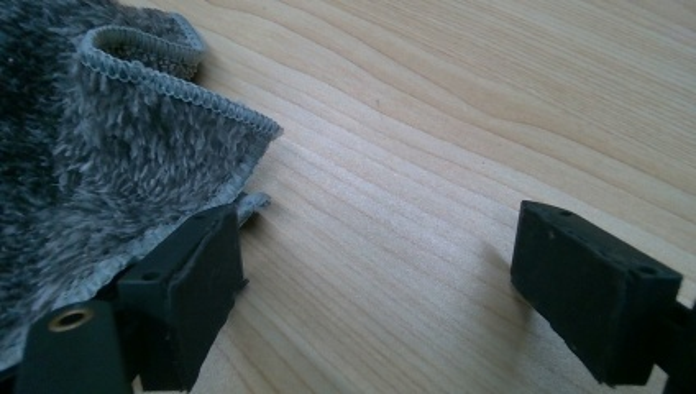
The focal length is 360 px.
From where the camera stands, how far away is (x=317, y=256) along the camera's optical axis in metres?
0.113

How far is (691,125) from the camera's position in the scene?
5.19 inches

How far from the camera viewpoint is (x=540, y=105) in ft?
0.450

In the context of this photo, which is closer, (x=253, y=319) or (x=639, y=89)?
(x=253, y=319)

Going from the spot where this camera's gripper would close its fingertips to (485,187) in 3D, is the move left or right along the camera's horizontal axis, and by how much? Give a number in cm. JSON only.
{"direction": "right", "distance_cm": 3.9}

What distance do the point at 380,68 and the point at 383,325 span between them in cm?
10.1

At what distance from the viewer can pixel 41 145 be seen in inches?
4.48

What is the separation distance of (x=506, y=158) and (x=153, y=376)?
120 millimetres

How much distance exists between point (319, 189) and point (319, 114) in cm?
3.3

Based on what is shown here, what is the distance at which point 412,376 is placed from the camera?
0.099 metres

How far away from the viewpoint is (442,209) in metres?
0.120

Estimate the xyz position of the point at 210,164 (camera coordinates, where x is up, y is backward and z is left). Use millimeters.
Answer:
(9, -106, 41)

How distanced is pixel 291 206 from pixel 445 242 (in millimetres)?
52

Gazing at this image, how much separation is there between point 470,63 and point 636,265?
0.356ft

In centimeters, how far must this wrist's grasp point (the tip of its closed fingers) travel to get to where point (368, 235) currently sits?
0.7

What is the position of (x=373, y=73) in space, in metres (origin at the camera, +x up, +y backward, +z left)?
(0.051, -0.147, -0.011)

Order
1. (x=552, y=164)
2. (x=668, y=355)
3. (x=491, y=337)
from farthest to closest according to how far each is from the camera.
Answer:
(x=552, y=164) → (x=491, y=337) → (x=668, y=355)

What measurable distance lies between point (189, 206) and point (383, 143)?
0.069 metres

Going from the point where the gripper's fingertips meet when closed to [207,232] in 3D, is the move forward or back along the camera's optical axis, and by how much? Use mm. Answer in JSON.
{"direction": "back", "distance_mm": 37}

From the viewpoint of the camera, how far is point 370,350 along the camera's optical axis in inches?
4.02

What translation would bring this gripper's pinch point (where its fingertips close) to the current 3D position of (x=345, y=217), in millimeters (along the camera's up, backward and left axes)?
(0, -7, 9)

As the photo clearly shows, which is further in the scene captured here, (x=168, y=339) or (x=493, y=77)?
(x=493, y=77)

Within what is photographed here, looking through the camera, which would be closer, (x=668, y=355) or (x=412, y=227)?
(x=668, y=355)

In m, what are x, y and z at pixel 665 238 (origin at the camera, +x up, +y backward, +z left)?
(-0.013, -0.112, -0.101)

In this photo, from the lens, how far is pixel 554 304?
0.078 metres

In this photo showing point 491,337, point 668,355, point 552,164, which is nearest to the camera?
point 668,355

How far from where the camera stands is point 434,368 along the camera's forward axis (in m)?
0.100
